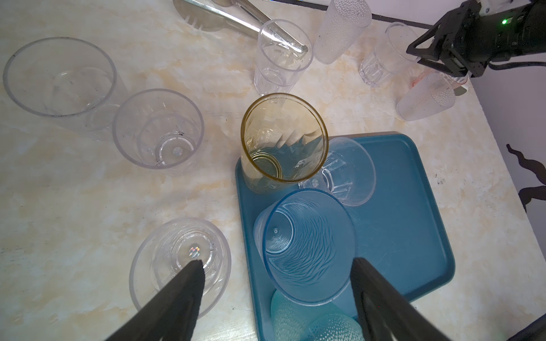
How much space is there between your fingertips and the tray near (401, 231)? Roughly is fine. -> 35 cm.
